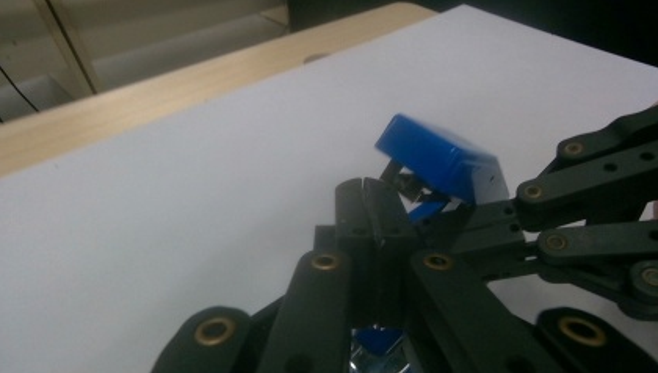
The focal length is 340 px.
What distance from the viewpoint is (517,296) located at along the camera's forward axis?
171 mm

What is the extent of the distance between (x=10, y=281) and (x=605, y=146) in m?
0.259

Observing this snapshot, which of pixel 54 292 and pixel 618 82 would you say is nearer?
pixel 54 292

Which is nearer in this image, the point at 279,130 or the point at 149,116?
the point at 279,130

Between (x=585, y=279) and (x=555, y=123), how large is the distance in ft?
0.742

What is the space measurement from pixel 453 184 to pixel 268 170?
149 millimetres

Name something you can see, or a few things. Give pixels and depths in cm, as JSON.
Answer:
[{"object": "lid", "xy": [441, 159], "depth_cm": 9.7}]

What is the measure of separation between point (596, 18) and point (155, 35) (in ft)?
4.351

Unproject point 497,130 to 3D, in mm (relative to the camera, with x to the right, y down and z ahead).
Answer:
(134, -44, 270)

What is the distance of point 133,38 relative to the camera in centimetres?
121.4

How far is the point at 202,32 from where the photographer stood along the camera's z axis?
139.8cm

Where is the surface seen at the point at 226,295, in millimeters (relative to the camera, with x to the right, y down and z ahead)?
(-50, 53, 164)

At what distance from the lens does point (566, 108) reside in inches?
11.70

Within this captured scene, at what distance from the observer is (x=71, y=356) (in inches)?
5.58

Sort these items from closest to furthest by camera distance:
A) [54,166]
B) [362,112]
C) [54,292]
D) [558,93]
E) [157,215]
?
[54,292], [157,215], [54,166], [362,112], [558,93]

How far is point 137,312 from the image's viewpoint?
15.6cm

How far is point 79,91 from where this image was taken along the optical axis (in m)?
1.167

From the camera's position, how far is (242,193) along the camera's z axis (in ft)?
0.688
